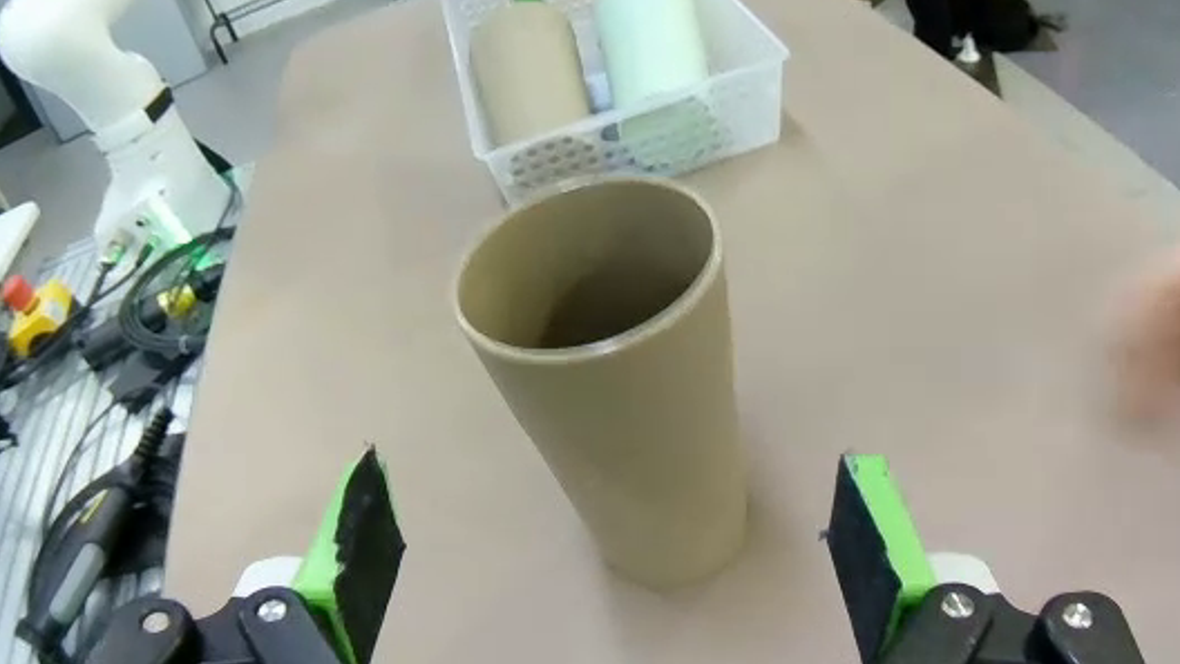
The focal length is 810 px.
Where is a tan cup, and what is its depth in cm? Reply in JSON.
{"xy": [591, 298], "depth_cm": 30.3}
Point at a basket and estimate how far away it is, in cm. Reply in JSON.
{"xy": [720, 119], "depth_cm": 52.5}
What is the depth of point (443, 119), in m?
0.710
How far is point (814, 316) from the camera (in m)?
0.424
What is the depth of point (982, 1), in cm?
214.2
